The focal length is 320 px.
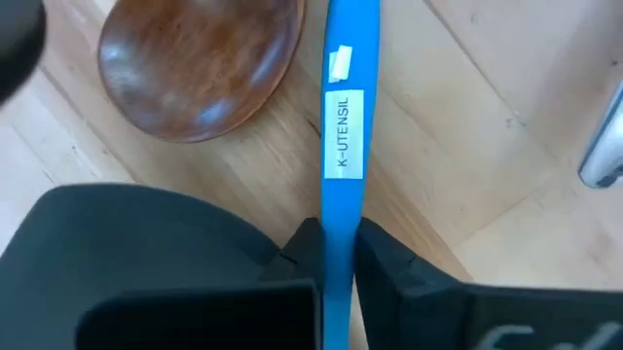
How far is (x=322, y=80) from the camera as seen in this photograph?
95 millimetres

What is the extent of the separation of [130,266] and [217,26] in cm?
8.6

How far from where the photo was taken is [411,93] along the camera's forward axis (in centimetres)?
10.6

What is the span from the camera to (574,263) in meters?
0.107

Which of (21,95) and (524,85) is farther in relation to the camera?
(21,95)

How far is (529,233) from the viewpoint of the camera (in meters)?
0.107

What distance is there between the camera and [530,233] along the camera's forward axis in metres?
0.107

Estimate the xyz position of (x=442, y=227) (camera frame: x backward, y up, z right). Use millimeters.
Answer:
(-111, -17, 45)

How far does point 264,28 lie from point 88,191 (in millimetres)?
85

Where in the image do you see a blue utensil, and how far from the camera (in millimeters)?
(343,146), 94 millimeters

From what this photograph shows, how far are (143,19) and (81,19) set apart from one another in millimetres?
51

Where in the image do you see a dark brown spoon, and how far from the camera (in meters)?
[200,67], 0.088 meters

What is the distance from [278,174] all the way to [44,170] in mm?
97

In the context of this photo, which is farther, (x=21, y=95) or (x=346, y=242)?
(x=21, y=95)

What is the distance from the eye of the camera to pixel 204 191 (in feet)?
0.392

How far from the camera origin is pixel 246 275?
110 mm

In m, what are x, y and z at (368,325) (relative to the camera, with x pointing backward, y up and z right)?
(-0.090, -0.042, 0.016)

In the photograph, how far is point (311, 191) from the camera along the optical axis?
0.375 ft
